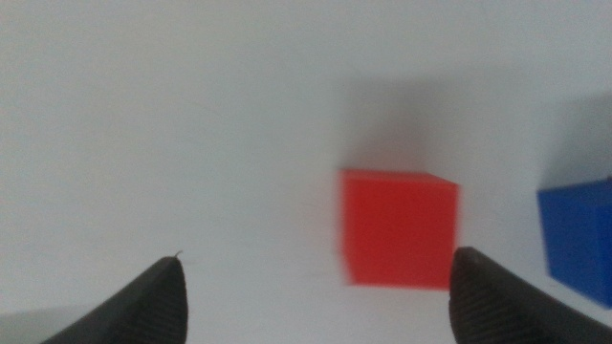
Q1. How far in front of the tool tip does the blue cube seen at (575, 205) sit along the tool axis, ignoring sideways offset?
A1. 0.097 m.

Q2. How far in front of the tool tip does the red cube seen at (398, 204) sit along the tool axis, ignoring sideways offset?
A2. 0.082 m.

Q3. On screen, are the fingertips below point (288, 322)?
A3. No.

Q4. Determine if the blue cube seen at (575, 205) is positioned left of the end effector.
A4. No.

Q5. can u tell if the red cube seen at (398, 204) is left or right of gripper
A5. Right.

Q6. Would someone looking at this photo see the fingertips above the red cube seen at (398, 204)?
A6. No.

